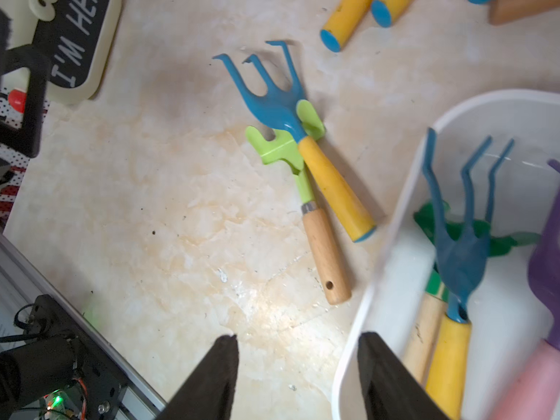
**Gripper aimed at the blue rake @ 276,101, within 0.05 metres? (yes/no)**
no

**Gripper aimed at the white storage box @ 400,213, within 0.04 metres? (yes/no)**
no

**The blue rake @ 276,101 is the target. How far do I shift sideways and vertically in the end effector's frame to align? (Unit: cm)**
2.0 centimetres left, then 7.3 centimetres up

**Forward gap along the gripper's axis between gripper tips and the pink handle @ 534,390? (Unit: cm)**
about 3.3 centimetres

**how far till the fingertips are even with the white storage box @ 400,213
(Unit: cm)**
about 8.0 centimetres

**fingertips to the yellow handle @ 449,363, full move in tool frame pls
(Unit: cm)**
10.4 centimetres right, then 7.1 centimetres down, then 4.4 centimetres forward

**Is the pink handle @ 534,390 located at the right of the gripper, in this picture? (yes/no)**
yes

